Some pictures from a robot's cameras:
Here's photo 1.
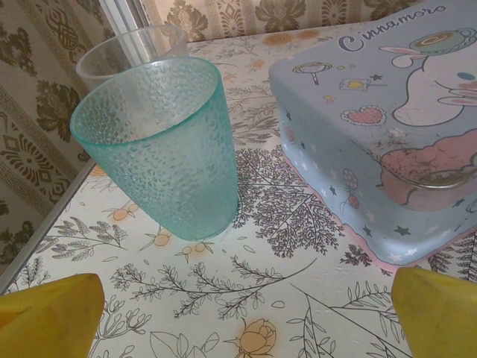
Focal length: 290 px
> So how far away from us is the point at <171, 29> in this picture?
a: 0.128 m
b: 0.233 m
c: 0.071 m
b
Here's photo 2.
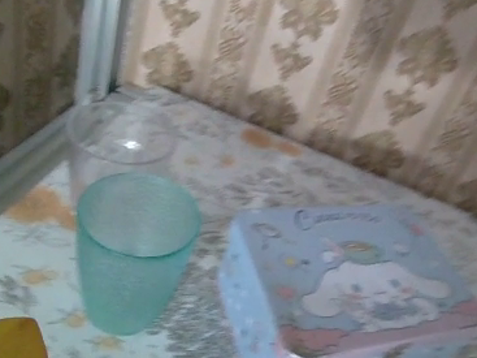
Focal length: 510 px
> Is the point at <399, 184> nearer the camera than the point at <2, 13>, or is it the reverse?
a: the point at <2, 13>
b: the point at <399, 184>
a
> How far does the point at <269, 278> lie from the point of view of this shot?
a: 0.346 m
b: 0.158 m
a
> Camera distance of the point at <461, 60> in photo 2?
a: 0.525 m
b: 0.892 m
a
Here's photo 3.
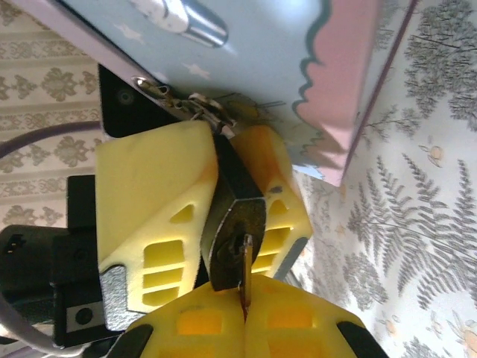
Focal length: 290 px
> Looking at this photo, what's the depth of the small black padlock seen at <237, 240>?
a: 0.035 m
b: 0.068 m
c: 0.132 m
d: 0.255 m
b
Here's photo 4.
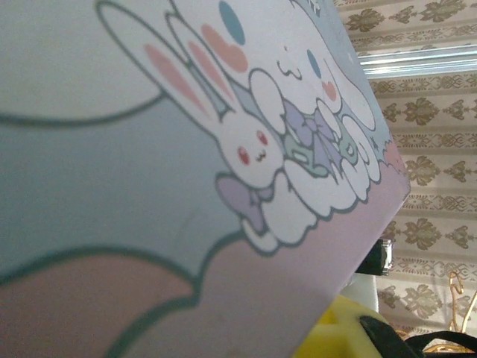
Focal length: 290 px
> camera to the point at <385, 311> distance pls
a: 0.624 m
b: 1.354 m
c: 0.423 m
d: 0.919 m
a
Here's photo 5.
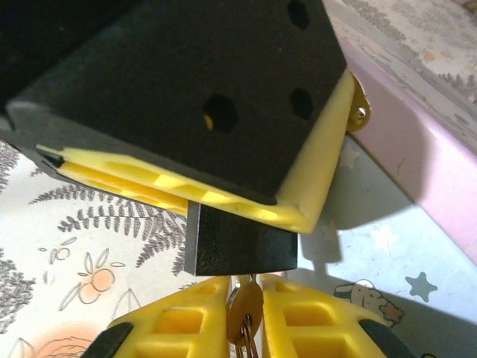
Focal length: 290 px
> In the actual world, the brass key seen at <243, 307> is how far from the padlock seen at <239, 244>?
0.019 m
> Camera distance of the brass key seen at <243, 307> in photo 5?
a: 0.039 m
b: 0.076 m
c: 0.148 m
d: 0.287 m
b
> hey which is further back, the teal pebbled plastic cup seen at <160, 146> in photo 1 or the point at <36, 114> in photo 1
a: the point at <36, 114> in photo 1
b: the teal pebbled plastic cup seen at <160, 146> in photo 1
a
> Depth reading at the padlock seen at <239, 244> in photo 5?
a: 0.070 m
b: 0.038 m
a
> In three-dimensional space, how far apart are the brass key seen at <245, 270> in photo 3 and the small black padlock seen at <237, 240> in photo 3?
0.010 m
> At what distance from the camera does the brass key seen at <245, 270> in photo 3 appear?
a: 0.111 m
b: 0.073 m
b
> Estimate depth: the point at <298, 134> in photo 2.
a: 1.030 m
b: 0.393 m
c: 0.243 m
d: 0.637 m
d
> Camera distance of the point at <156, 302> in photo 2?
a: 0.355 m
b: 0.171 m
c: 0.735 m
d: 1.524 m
a
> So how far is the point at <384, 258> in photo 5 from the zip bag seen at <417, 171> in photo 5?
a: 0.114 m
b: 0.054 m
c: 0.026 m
c
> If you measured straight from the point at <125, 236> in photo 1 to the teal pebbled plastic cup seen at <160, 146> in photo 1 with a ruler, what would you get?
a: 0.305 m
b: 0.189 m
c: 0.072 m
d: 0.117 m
d
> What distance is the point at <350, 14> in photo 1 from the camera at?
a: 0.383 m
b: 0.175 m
a
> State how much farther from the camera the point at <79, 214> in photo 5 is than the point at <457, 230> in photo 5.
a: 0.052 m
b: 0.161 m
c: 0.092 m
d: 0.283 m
c
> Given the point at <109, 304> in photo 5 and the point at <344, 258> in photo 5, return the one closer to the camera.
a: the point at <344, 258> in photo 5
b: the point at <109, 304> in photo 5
a
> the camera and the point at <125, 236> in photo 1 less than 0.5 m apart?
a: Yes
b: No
a
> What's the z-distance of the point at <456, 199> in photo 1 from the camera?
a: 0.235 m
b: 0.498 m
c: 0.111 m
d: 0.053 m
c
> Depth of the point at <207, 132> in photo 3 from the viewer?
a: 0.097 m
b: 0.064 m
b
